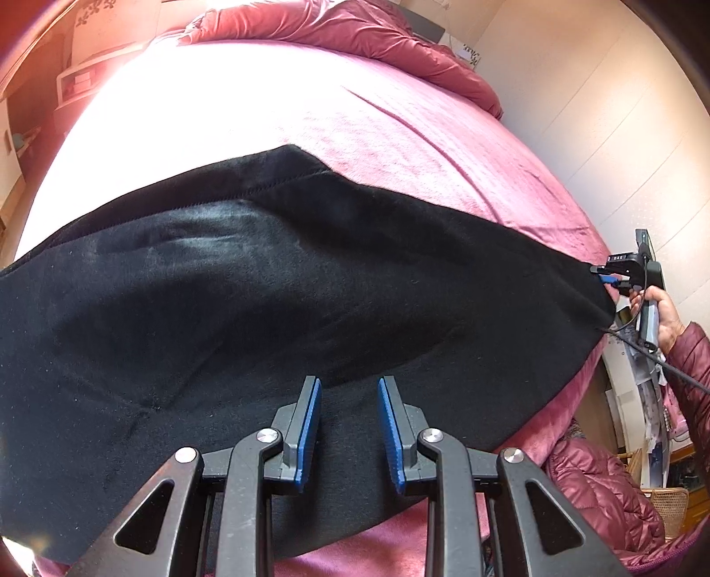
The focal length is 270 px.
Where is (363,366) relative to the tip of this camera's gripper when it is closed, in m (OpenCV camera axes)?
(0.008, -0.004, 0.016)

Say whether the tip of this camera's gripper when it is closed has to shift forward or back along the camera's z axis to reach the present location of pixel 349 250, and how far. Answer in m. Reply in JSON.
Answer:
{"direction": "forward", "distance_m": 0.042}

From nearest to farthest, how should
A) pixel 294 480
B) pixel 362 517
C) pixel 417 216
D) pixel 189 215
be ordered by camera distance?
1. pixel 294 480
2. pixel 362 517
3. pixel 189 215
4. pixel 417 216

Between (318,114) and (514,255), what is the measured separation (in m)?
0.283

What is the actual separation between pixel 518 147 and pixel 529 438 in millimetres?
1090

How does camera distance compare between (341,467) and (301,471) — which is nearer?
(301,471)

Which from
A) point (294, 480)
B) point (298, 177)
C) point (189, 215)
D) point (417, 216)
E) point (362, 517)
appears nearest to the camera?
point (294, 480)

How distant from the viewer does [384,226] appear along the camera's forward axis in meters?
0.186

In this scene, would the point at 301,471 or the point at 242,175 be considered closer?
the point at 301,471

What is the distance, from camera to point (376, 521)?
106 mm

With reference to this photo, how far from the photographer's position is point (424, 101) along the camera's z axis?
1.718 ft

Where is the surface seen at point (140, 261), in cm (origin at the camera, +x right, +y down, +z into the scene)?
(-11.7, -2.7, 11.7)

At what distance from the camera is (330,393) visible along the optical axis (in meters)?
0.133

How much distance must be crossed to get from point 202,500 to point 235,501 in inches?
0.75

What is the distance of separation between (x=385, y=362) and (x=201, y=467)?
0.112 meters

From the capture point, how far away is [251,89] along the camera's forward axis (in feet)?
0.905

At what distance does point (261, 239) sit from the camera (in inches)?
5.78

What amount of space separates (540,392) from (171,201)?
0.310 meters

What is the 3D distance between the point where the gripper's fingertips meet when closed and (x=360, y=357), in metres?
0.020

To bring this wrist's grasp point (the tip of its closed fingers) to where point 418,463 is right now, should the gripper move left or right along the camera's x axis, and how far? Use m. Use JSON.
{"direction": "right", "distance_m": 0.021}

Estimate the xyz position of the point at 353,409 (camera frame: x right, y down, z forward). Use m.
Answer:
(0.002, 0.050, 0.130)

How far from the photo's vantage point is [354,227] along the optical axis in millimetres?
176

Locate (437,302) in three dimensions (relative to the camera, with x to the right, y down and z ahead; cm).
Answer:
(6.0, -0.5, 18.0)

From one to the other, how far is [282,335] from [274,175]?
105mm

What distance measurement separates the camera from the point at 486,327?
191 millimetres

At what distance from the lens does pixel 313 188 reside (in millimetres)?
161

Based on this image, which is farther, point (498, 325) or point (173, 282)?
point (498, 325)
